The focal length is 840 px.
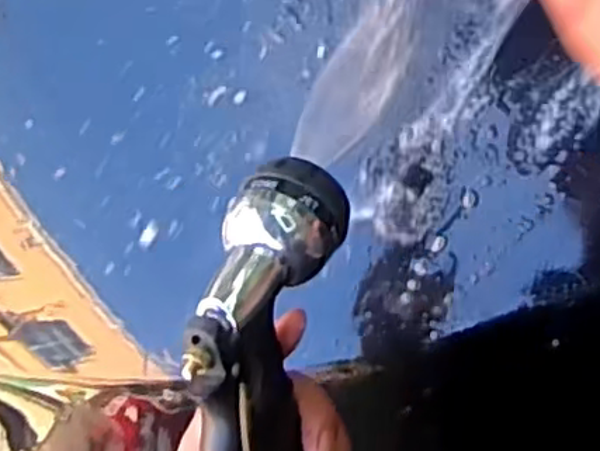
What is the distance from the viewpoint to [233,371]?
39.2 centimetres

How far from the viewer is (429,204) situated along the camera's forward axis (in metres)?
0.517

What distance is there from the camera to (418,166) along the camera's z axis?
0.516 metres

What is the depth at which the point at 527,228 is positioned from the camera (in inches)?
19.60

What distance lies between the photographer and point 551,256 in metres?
0.495

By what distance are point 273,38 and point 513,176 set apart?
181 mm

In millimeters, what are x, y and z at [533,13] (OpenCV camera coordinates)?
(138, -125, 473)

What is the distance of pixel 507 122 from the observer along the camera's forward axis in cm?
48.9

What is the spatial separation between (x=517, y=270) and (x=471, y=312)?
4.1 centimetres

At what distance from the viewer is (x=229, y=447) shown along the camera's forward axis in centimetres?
39.7

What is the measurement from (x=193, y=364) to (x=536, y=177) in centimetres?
23.1

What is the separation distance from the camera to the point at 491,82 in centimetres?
49.0

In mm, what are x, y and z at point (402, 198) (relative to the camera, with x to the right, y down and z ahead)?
(64, -16, 521)

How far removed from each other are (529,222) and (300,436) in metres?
0.185

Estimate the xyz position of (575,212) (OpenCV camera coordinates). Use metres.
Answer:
(0.163, -0.007, 0.482)

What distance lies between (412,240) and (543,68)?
135mm

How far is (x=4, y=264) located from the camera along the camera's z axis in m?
1.563

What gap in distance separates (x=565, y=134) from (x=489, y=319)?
0.126m
